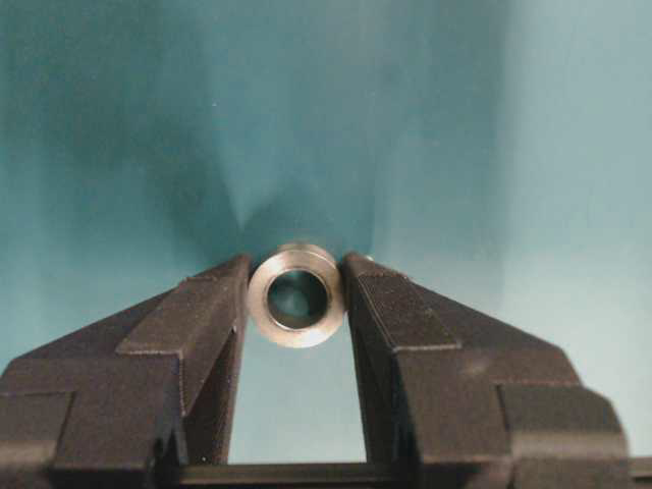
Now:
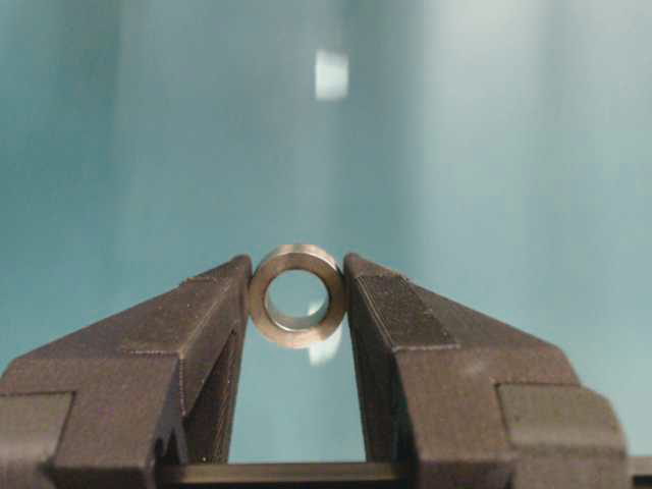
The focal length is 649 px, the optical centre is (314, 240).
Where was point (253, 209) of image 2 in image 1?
[271, 122]
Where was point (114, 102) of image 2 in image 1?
out of view
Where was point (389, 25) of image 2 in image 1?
out of view
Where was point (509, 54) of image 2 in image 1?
out of view
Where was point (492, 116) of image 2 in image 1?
out of view
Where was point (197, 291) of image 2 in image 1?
on the gripper
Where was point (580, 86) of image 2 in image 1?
out of view
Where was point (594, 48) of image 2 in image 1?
out of view
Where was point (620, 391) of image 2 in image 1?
out of view
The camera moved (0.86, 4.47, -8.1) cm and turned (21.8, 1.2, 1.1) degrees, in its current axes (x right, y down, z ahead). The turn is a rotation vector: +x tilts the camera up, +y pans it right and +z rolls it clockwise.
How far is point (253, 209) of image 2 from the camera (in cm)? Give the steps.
In image 1: (271, 122)
Lens distortion: small
With the camera's turn undone = (271, 122) rotated by (-21.8, -1.2, -1.1) degrees = (257, 373)
Disparity in y = 373 - 209 = 164 px
Pixels from centre = 373 - 240 = 133 px
Depth = (focal length * move down - pixels from centre * move ahead) / disparity = (649 * 4.47 - 133 * (-8.1)) / 164 = (2901.03 - (-1077.3)) / 164 = 3978.33 / 164 = 24.3 cm
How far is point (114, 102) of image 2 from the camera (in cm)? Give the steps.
In image 1: out of view, so can't triangulate
Estimated depth: about 24.5 cm
